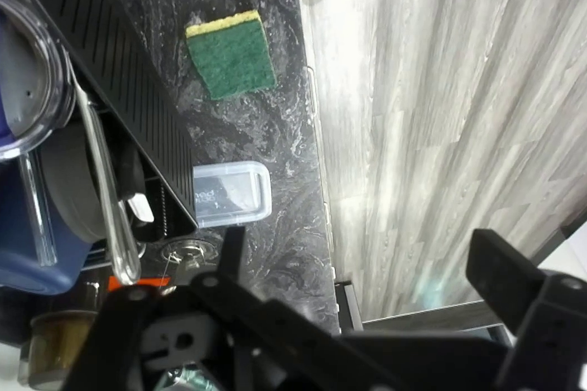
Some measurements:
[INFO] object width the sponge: 7 cm
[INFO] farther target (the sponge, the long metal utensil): the sponge
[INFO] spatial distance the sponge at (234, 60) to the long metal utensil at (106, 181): 21 cm
